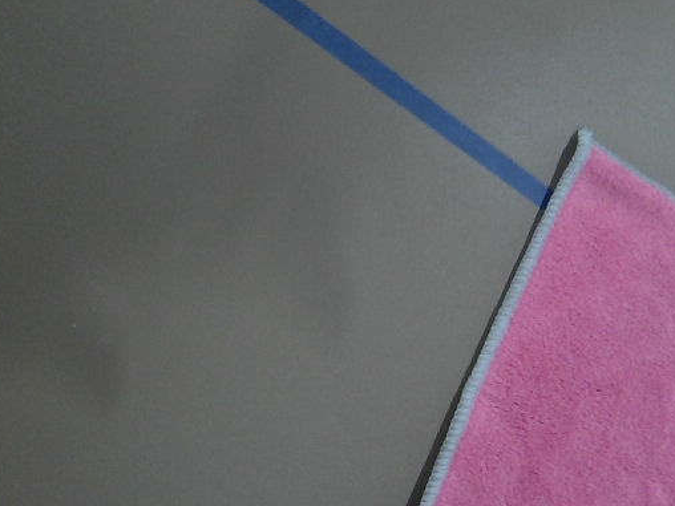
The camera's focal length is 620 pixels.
> Does point (409, 118) fall at a range of less than 0.2 meters from the camera?
Nope.
> Tell me if point (207, 24) is nearer to the camera than 0.11 meters.
Nope.
> Looking at this photo, is point (203, 276) or point (482, 114) farther from where the picture was taken?
Point (482, 114).
> Tell me how far into the scene point (290, 409) sits, measured from the camera.
~0.231 meters.
> I need the actual distance from point (586, 191) to point (409, 118), not the on-screen one.
~0.091 meters.
> Estimate the distance from the camera to point (586, 191).
~0.277 meters.
> distance camera point (294, 477)
~0.231 meters.
